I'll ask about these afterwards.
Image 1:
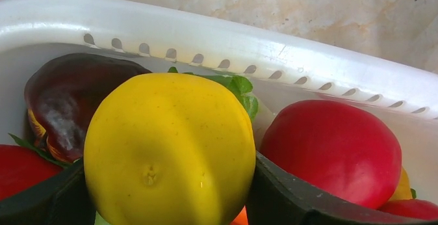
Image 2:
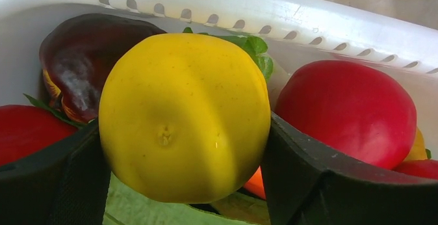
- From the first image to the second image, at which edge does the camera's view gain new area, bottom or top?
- Bottom.
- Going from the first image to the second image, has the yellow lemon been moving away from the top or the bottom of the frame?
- The bottom.
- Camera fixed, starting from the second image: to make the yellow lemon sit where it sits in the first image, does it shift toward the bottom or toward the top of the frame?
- Toward the bottom.
